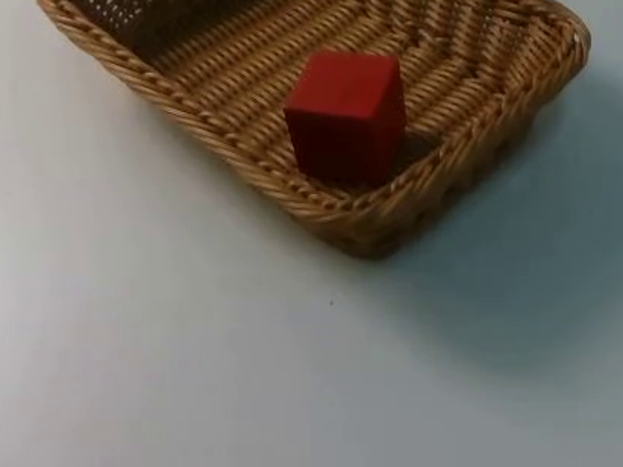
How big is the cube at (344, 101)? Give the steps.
True size ≈ 7.4 cm
Endpoints: (344, 52), (344, 187)
Size in pixels = 187 - 52 = 135 px
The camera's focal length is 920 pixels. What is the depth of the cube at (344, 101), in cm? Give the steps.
Distance from the camera = focal length × true size / size in pixels = 920 × 7.4 / 135 = 50.4 cm
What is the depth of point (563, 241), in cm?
48.8
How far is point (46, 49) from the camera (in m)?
0.62
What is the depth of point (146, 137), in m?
0.56
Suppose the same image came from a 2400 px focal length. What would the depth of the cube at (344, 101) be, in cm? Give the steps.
Distance from the camera = focal length × true size / size in pixels = 2400 × 7.4 / 135 = 131.6 cm
